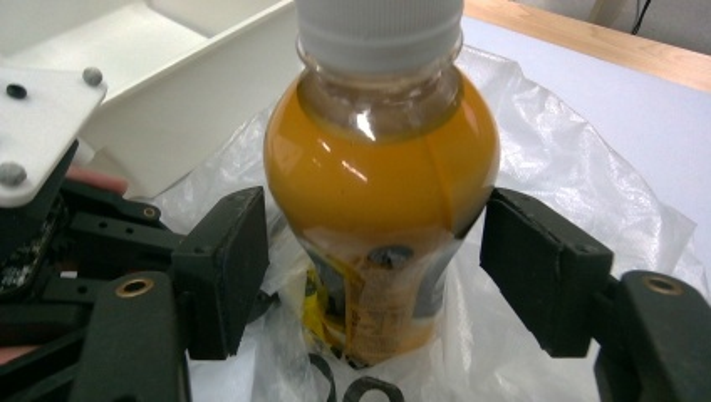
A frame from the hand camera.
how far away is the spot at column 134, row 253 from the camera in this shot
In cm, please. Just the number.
15.9
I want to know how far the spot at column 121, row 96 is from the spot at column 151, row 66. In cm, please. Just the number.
19.1
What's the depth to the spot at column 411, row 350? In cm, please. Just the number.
16.1
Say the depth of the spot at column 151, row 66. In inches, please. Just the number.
13.5
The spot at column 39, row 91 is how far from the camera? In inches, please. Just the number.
4.2
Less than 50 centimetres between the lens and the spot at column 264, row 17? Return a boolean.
true
